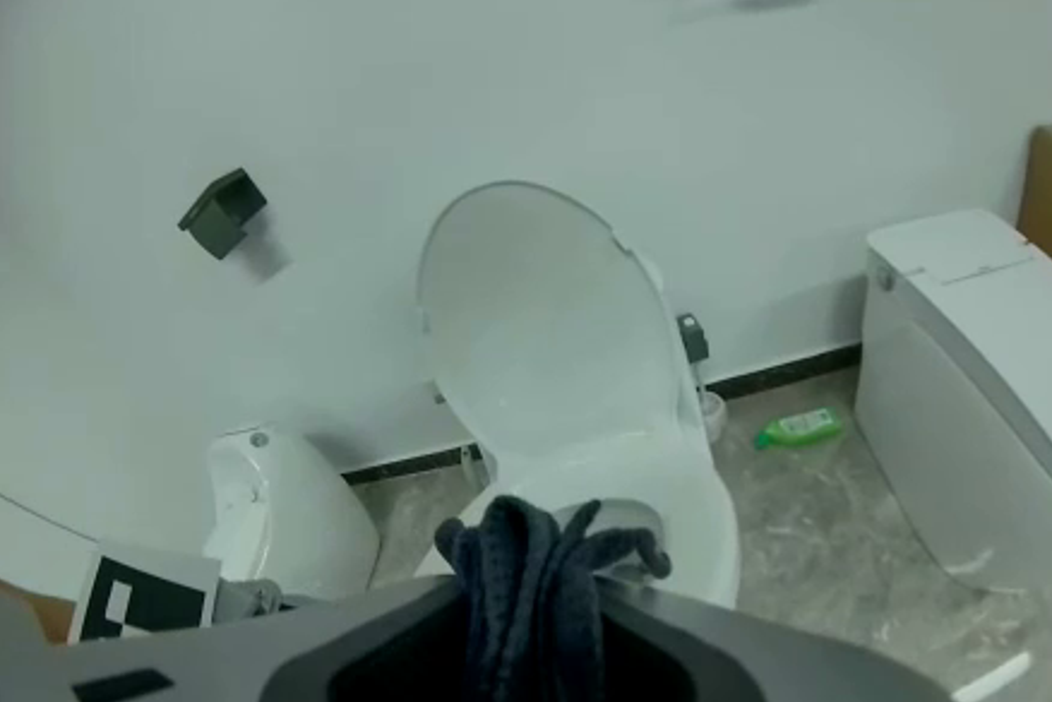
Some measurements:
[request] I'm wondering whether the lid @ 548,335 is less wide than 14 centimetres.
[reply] Nope.
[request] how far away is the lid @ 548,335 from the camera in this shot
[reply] 495 millimetres or so.
